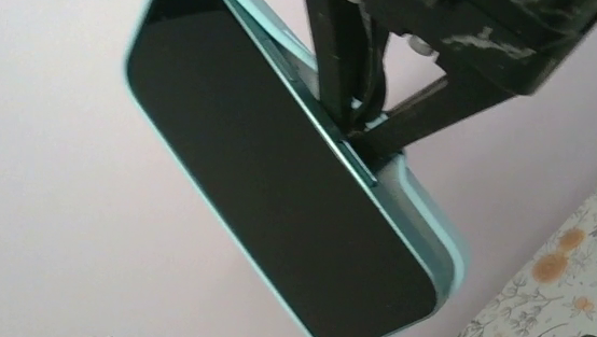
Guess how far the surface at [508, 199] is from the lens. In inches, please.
20.2 inches

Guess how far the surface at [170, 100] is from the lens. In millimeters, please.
187 millimeters

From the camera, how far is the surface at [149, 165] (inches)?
17.5 inches

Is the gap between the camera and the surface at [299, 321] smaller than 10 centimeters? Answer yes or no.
no

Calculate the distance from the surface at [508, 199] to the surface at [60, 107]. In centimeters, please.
46.2 centimeters

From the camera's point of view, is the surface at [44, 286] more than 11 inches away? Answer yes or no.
yes

